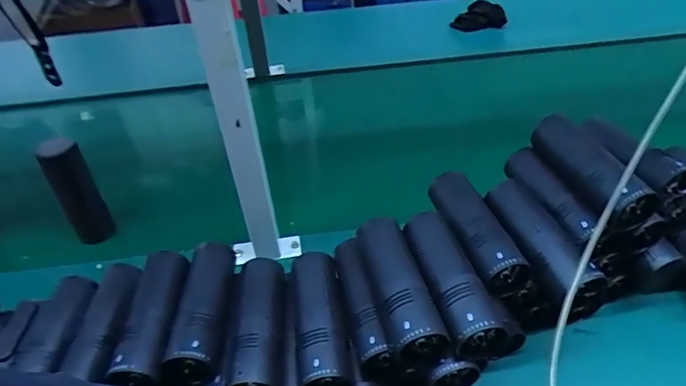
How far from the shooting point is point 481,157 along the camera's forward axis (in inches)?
39.09

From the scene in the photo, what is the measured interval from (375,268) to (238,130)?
8.61 inches

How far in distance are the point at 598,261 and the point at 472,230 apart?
16.0cm

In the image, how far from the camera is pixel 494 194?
1.968 ft

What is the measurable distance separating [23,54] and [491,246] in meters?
1.153

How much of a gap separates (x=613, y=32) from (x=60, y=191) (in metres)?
1.417

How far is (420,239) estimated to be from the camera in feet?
1.837

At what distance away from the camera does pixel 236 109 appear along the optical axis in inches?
21.07

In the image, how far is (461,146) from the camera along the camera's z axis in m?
0.949

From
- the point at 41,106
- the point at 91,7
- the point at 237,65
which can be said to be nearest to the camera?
the point at 237,65

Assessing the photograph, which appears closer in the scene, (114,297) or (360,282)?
(360,282)

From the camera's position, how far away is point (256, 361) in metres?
0.512

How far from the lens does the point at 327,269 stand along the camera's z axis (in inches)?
23.76

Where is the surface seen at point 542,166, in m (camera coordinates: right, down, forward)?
(0.246, -0.033, 0.611)

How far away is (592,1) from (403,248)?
1.213 meters

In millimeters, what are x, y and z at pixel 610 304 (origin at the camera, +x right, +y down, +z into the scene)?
(348, 145, 644)

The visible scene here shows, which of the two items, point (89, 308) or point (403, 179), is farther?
point (403, 179)

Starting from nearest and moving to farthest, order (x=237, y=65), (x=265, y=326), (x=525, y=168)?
(x=237, y=65) → (x=265, y=326) → (x=525, y=168)

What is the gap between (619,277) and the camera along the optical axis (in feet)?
1.989

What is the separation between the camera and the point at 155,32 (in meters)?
1.274

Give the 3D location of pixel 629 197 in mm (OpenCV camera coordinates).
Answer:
(297, 4, 512)

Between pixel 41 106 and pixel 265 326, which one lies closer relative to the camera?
pixel 265 326

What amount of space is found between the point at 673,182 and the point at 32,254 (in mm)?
914
